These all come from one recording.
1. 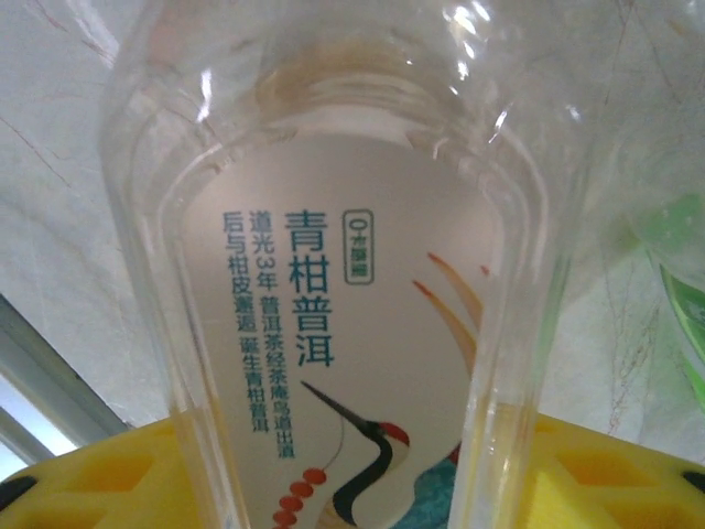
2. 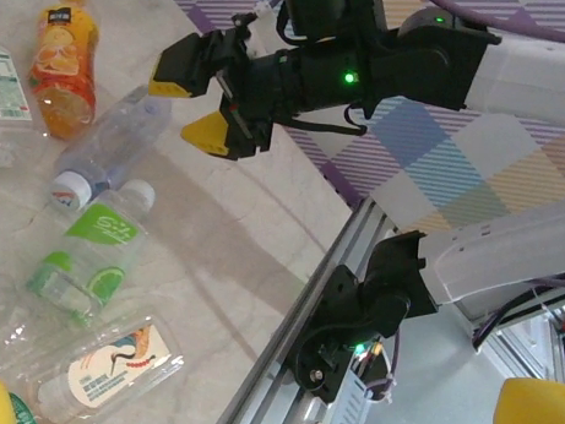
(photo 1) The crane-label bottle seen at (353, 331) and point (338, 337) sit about 2 millimeters from each other.
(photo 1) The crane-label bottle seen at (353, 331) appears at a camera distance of 62 millimeters.
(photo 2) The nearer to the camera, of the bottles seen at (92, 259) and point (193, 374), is the bottles seen at (92, 259).
